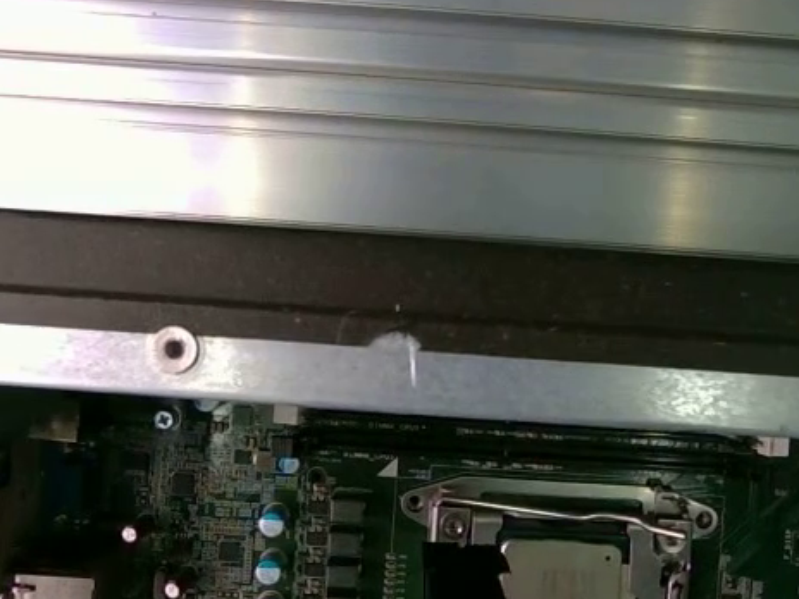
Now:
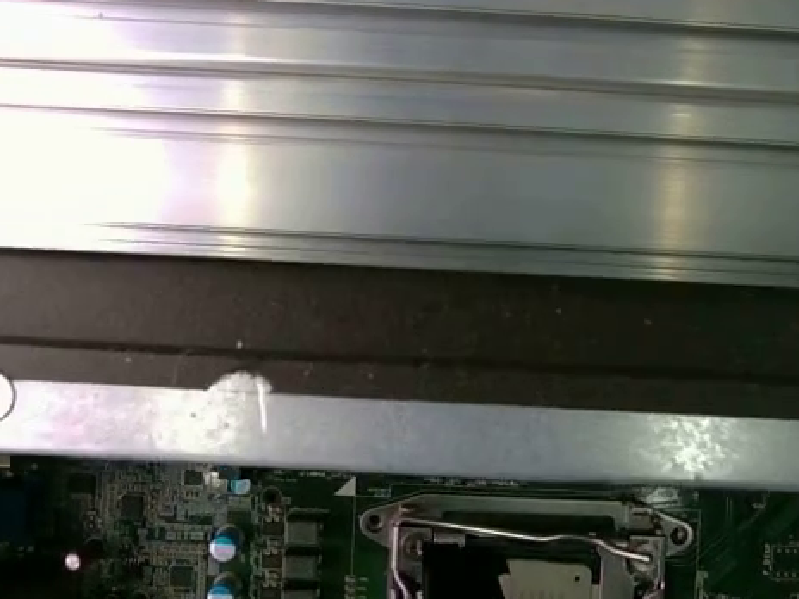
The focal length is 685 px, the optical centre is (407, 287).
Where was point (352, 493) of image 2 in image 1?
[394, 474]
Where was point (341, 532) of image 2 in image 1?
[383, 512]
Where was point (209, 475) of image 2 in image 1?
[257, 455]
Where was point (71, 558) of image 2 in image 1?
[128, 531]
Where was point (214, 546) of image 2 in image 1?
[263, 522]
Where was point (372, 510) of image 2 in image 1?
[413, 491]
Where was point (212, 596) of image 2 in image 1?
[260, 569]
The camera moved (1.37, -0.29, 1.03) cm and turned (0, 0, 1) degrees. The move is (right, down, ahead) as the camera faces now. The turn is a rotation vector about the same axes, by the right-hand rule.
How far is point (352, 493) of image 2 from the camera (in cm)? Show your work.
In image 1: (394, 474)
Lens distortion: small
Corrected for the turn = (394, 474) rotated by (0, 0, -1) degrees = (397, 474)
Shift in x = 397 - 352 = 45 px
Pixels from centre = 397 - 407 = -10 px
Depth = (focal length * move right - pixels from centre * move ahead) / shift = (685 * 1.37 - (-10) * 1.03) / 45 = (938.45 - (-10.3)) / 45 = 948.75 / 45 = 21.1 cm
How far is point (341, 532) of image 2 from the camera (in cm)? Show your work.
In image 1: (383, 512)
Lens distortion: small
Corrected for the turn = (383, 512) rotated by (0, 0, -1) degrees = (387, 512)
Shift in x = 387 - 341 = 46 px
Pixels from centre = 387 - 407 = -20 px
Depth = (focal length * move right - pixels from centre * move ahead) / shift = (685 * 1.37 - (-20) * 1.03) / 46 = (938.45 - (-20.6)) / 46 = 959.05 / 46 = 20.8 cm
